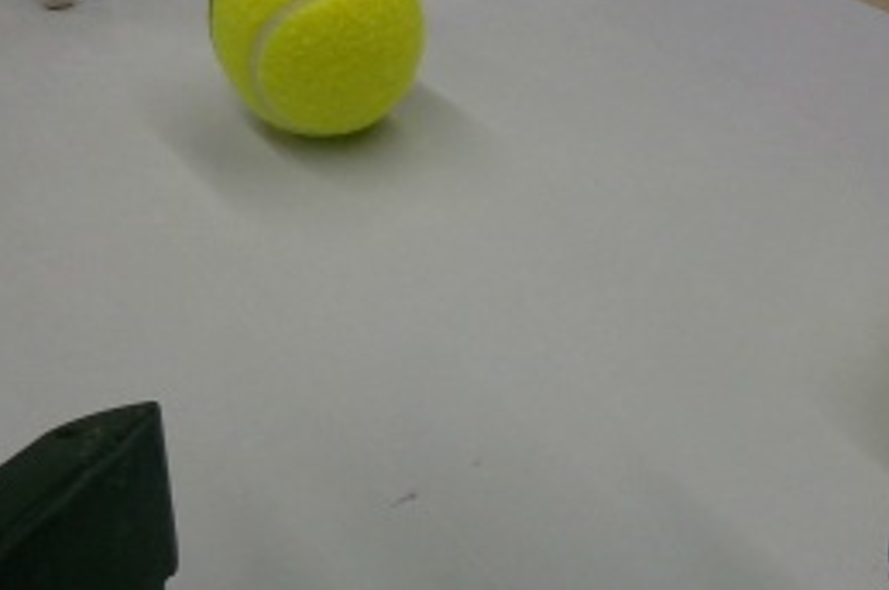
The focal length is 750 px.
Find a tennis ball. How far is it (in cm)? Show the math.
Location: (317, 32)
Edge pixels: (217, 54), (417, 54)
Span in the image = 417 - 217 = 200 px
True span ≈ 6.0 cm
Distance = focal length * true span / span in the image = 750 * 6.0 / 200 = 22.5 cm
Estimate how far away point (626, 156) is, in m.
0.270
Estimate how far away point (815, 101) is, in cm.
31.4
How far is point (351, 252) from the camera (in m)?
0.220
